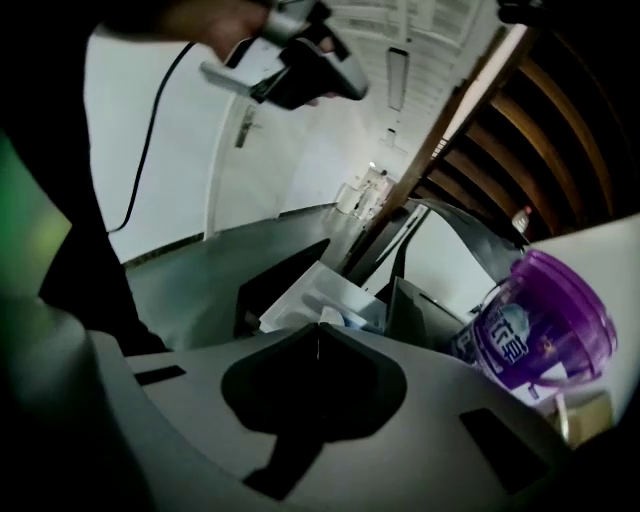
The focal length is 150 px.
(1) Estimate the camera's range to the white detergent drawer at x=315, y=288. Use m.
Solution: 0.242 m
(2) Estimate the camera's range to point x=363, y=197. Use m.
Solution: 4.316 m
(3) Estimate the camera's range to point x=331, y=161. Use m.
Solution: 2.502 m
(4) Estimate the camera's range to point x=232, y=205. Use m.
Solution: 1.317 m
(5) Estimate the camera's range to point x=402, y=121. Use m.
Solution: 2.305 m
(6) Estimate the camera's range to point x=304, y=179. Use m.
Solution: 2.160 m
